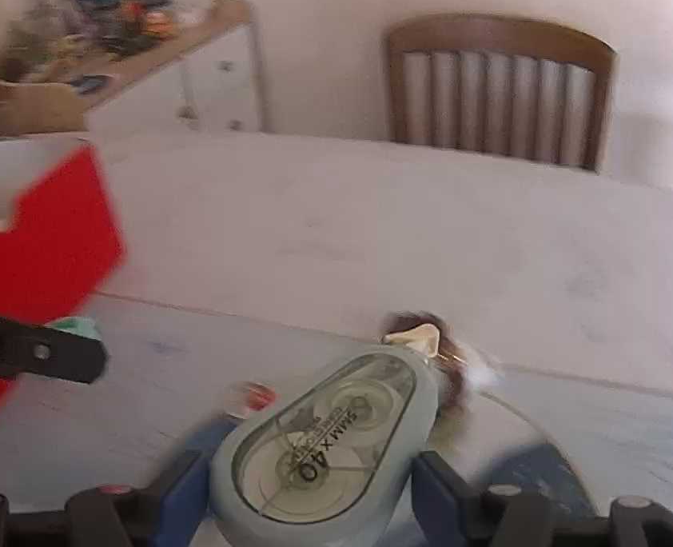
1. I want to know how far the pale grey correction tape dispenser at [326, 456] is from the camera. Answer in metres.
0.133 m
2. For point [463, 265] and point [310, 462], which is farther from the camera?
point [463, 265]
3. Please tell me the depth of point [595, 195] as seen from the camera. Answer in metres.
0.520 m
